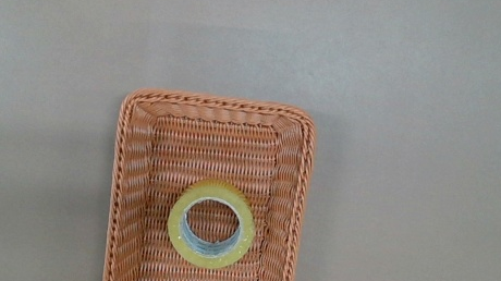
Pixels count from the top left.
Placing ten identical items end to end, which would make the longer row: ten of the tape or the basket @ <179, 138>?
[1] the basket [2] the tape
1

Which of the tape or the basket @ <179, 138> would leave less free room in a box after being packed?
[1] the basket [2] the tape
1

